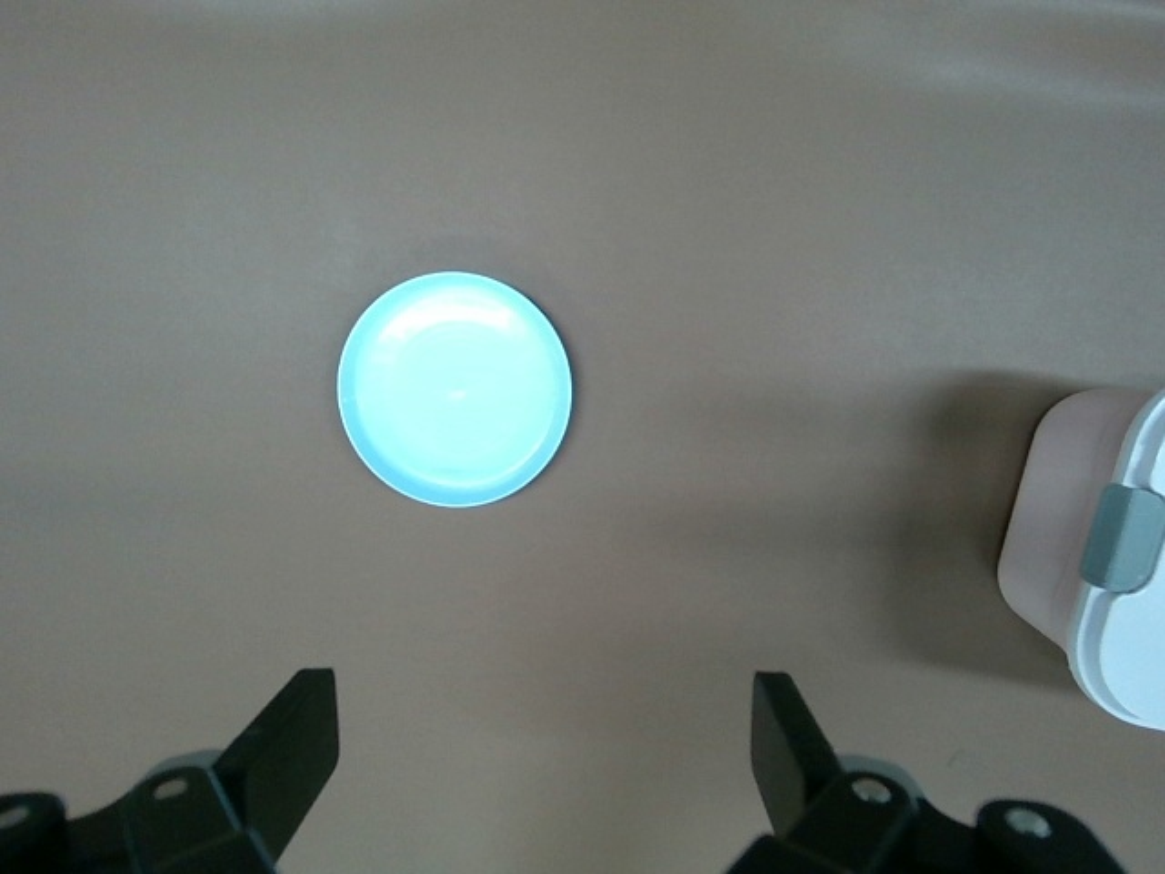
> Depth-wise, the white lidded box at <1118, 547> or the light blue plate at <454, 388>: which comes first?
The white lidded box.
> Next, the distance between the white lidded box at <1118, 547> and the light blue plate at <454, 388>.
About 46.7 centimetres.
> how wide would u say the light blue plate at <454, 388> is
About 18.7 centimetres.
